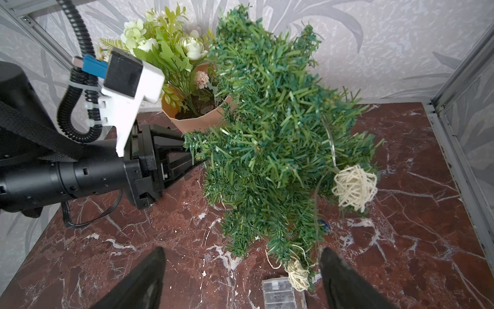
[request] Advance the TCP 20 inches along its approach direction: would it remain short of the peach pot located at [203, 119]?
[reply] no
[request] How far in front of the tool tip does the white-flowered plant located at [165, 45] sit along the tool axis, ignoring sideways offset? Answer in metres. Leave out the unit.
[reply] 0.316
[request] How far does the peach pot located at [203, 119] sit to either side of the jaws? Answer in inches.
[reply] left 3.4
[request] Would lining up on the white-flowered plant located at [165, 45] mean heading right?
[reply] no
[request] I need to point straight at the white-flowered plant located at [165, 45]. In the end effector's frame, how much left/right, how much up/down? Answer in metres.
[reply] left 0.147, up 0.115
